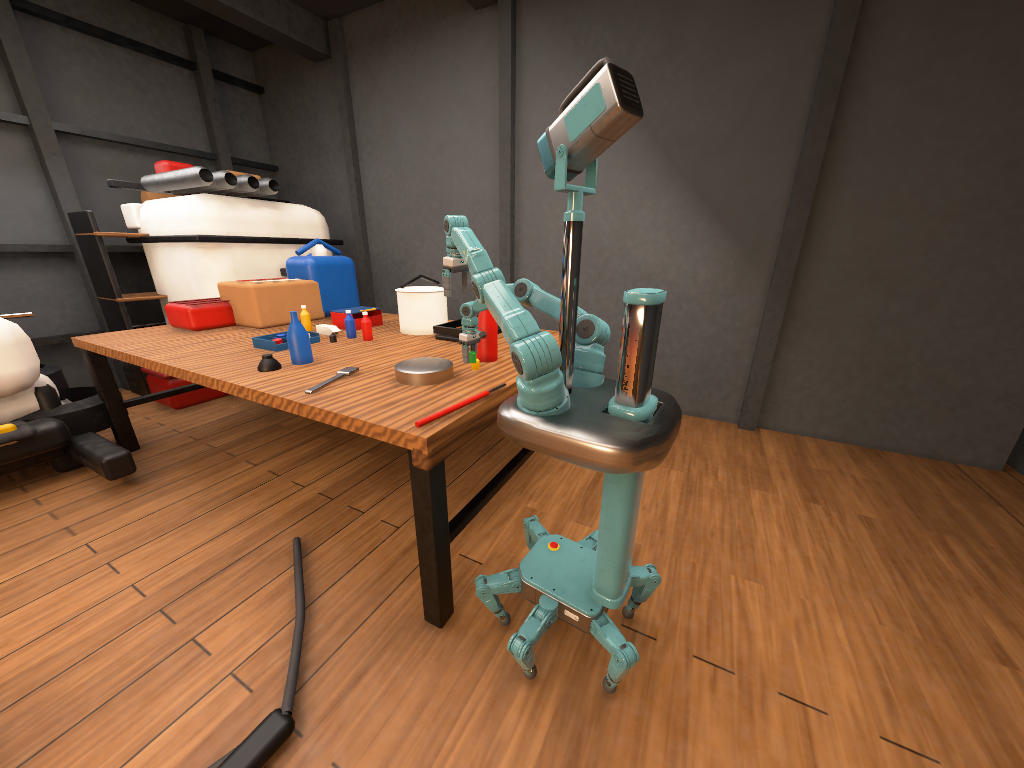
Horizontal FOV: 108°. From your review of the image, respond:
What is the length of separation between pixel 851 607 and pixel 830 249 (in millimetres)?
2296

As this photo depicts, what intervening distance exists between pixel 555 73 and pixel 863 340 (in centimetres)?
314.4

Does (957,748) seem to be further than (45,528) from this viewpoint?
No

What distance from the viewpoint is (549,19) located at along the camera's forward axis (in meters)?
2.98

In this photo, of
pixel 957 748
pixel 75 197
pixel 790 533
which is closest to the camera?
pixel 957 748

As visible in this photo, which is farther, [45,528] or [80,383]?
[80,383]

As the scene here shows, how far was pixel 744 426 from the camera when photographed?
3.11 m

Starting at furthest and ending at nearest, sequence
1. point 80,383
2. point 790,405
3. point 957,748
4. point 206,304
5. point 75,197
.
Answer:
1. point 80,383
2. point 75,197
3. point 790,405
4. point 206,304
5. point 957,748

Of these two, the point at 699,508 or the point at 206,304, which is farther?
the point at 206,304

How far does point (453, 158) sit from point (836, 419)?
407.1 cm

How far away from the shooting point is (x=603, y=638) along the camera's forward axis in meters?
1.19

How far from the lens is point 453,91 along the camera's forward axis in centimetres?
350.5

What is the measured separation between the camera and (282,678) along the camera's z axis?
50.55 inches

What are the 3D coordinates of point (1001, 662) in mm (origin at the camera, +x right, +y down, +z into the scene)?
(1773, 1009, 1348)

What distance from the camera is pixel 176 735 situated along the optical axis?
3.712 feet

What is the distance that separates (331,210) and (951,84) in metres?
5.43

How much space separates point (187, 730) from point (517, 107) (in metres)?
4.24

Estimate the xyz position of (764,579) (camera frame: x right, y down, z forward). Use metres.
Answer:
(1.143, 0.885, 1.685)

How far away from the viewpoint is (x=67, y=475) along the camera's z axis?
242.8 cm

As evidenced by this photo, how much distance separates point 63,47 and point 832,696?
265.43 inches

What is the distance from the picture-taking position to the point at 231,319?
276.4cm

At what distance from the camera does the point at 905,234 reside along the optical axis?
241.5 cm

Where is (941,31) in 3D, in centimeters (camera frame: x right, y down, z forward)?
(244.0, -200.2, 211.4)
